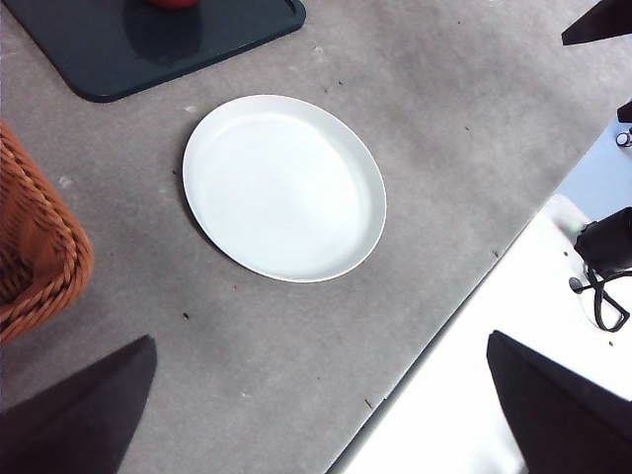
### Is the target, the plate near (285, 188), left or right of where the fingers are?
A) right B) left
B

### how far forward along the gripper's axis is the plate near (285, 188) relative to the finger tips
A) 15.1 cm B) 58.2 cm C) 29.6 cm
C

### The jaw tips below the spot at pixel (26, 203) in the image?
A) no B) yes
B

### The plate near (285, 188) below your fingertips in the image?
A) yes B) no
B

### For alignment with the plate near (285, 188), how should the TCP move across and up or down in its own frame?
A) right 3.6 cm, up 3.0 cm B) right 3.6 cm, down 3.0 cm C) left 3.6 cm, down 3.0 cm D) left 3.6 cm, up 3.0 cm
C

